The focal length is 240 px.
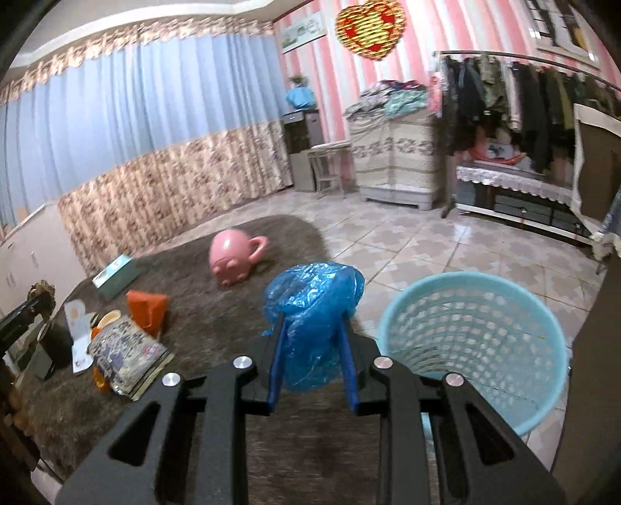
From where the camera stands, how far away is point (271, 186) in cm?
303.2

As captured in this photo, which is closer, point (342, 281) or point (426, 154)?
point (342, 281)

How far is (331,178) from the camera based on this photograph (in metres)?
2.68

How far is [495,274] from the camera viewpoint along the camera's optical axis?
0.99m

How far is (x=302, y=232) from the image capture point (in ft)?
1.70

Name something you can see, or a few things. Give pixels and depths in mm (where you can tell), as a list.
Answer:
- crumpled blue plastic bag (314,307): 114 mm
- teal box (117,276): 404 mm
- orange bag (146,313): 281 mm
- pink pig-shaped mug (233,258): 357 mm
- rug (217,311): 317 mm
- light blue mesh basket (477,342)

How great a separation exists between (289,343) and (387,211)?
196.5cm

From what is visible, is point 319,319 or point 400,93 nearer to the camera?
point 319,319

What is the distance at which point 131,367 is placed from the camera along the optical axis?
210 millimetres

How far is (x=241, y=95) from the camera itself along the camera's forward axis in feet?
7.65

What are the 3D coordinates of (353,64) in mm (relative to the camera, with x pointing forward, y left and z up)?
(1967, -446, 2068)

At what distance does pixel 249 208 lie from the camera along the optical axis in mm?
2747

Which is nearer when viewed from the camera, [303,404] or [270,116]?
[303,404]

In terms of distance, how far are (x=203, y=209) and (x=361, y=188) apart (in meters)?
1.78

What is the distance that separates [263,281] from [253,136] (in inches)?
110.18

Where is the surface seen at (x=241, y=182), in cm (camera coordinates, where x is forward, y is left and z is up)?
(276.6, 86.9, 88.3)

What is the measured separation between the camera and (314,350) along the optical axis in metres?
0.11

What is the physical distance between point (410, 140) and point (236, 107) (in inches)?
79.44
